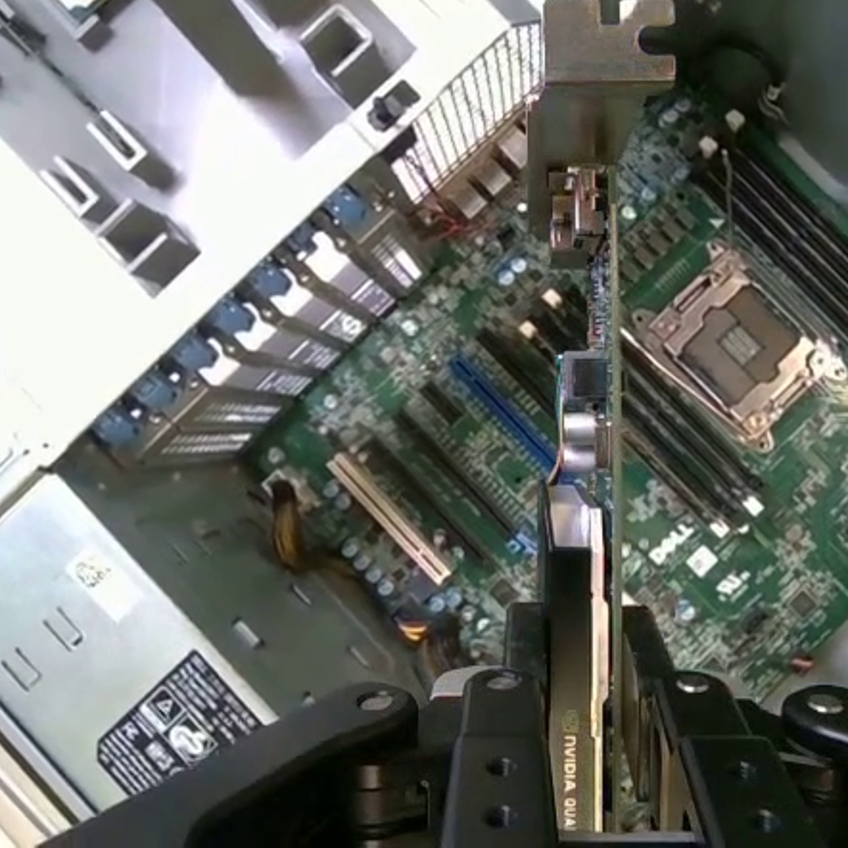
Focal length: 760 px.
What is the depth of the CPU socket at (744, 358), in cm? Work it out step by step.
Real size ≈ 8.3 cm
Opposite edges: (681, 291), (789, 406)
Apparent size = sqrt((789 - 681)^2 + (406 - 291)^2) = 158 px
Distance = focal length * real size / apparent size = 760 * 8.3 / 158 = 39.9 cm
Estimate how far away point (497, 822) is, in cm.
8.3
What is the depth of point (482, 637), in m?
0.401
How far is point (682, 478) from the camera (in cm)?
40.0
